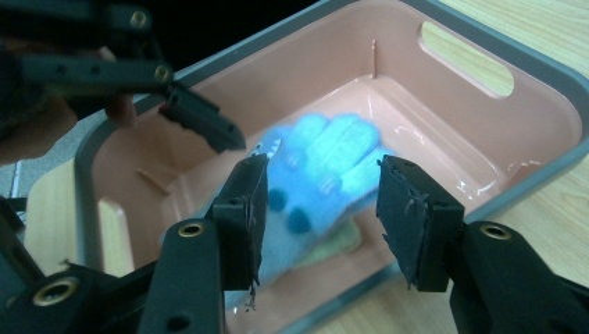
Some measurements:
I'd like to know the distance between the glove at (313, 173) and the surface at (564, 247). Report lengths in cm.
About 16.6 cm.

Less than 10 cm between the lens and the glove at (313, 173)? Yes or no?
No.

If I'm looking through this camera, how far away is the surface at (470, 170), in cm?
About 22.5 cm.

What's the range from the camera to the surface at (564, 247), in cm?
About 18.8 cm.

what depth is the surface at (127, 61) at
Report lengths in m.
About 0.128 m.

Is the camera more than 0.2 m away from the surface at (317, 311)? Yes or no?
No.

